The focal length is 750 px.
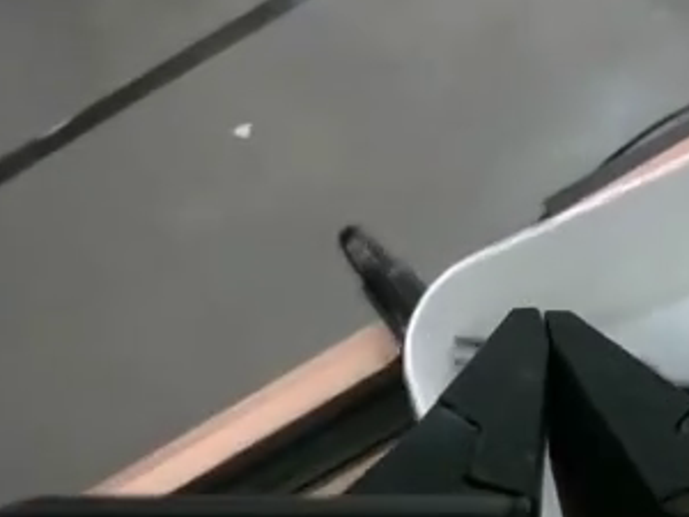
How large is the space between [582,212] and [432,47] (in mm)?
1376

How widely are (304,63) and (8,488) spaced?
38.87 inches

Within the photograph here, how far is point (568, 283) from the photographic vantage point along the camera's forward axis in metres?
0.20

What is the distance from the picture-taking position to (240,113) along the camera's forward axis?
1.64m

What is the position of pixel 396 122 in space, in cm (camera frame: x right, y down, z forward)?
(10.4, -26.6, 145.4)

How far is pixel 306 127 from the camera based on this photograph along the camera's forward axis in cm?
154.3

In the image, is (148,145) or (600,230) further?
(148,145)

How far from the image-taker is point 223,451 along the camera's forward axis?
0.940 feet

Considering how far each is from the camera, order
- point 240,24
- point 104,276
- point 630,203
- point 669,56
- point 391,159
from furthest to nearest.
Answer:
point 240,24
point 104,276
point 391,159
point 669,56
point 630,203

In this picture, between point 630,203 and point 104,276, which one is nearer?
point 630,203

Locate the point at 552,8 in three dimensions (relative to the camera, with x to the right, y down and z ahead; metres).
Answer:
(0.410, -0.496, 1.404)

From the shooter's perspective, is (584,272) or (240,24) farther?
(240,24)

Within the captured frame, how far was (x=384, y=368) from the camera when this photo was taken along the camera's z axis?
0.885 feet

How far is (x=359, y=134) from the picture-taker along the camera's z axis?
1.48 m

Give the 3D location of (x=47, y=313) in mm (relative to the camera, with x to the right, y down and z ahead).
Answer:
(-584, 107, 1632)

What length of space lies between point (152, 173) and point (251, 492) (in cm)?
146.3

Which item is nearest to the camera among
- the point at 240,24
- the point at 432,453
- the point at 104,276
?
the point at 432,453

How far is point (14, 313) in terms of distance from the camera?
166.9 cm

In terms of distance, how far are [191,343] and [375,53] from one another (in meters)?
0.68

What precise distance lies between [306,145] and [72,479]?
0.74m

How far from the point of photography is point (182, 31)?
1.82 meters

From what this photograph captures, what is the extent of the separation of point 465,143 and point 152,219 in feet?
2.20

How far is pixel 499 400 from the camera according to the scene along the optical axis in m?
0.07
